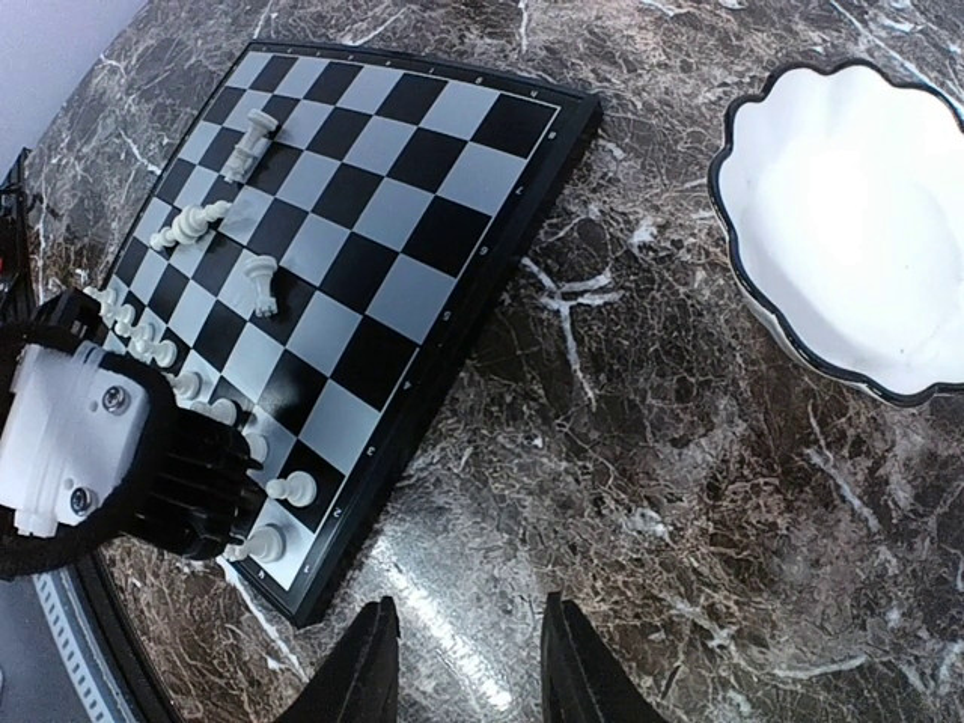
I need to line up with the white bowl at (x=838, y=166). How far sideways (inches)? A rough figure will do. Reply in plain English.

In the left-right direction, the white bowl at (x=838, y=166) is displaced from the claw by 6 in right.

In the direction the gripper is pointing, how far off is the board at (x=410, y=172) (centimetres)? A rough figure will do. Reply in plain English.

The remaining forward travel before the fingers are even with the board at (x=410, y=172) is 19 cm.

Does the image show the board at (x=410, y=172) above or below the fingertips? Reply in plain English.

In the image, the board at (x=410, y=172) is above the fingertips.

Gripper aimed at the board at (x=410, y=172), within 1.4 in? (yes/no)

no

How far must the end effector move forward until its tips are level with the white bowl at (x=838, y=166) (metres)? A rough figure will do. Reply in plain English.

To be level with the white bowl at (x=838, y=166), the gripper must still advance 0.13 m.

